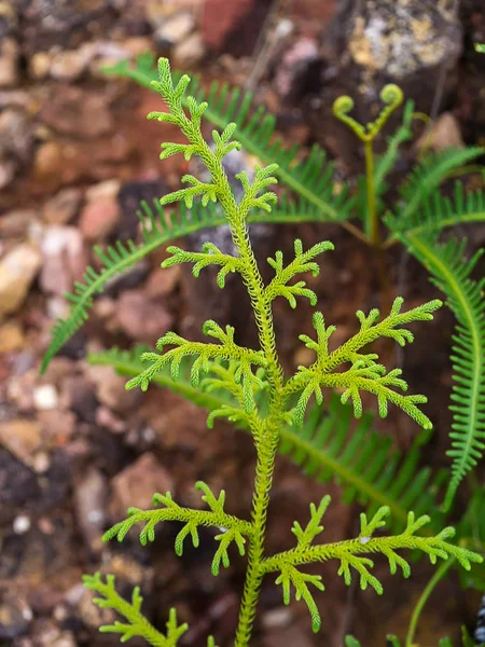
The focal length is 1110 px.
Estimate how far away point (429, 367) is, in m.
0.52
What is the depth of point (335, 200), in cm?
49.8
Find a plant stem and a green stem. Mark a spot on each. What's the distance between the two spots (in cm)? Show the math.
Plant stem: at (266, 437), depth: about 33.8 cm
Green stem: at (371, 195), depth: about 47.8 cm
Gap across the image: about 10.2 cm
Depth gap = 47.8 - 33.8 = 14.0 cm
Straight-line distance = sqrt(gap across the image^2 + depth gap^2) = sqrt(10.2^2 + 14.0^2) = 17.3 cm
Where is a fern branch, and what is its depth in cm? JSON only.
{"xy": [317, 441], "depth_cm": 45.0}
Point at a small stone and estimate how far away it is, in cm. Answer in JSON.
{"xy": [92, 507], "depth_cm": 51.6}
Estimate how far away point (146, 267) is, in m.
0.57
